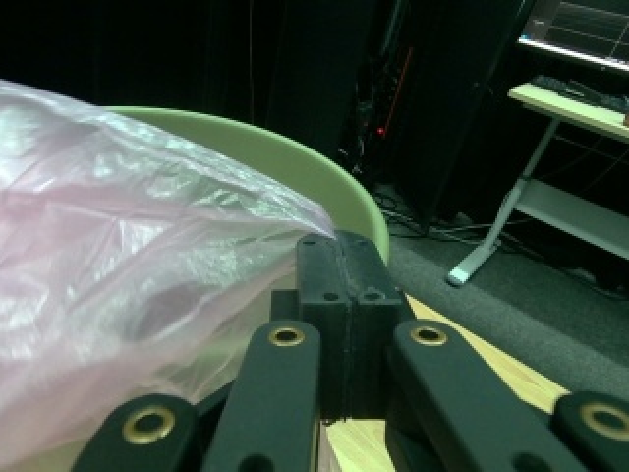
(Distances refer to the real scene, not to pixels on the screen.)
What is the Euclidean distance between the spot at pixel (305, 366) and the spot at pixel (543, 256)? Close to 222.3 centimeters.
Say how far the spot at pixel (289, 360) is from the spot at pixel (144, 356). Best guess: 6.6 centimeters.
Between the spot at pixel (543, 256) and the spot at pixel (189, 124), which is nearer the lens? That's the spot at pixel (189, 124).
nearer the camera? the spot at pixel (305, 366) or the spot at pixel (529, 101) That would be the spot at pixel (305, 366).
